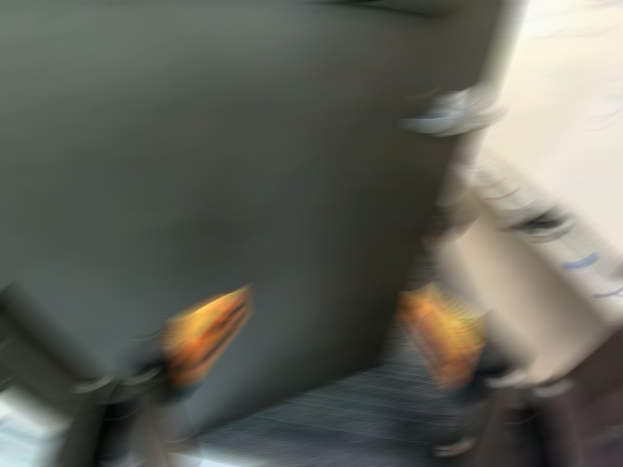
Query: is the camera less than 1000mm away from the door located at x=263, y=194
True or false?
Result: True.
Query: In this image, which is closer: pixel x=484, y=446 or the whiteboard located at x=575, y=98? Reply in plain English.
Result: Pixel x=484, y=446 is closest.
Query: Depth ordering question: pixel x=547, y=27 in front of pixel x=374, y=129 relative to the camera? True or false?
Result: False.
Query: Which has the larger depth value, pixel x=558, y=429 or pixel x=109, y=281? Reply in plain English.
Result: Pixel x=109, y=281, I'd say.
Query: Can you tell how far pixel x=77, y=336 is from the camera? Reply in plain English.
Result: Depth: 441mm.
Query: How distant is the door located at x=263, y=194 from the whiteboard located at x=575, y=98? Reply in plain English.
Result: Roughly 971mm.
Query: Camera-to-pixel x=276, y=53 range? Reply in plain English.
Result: I'd say 312mm.
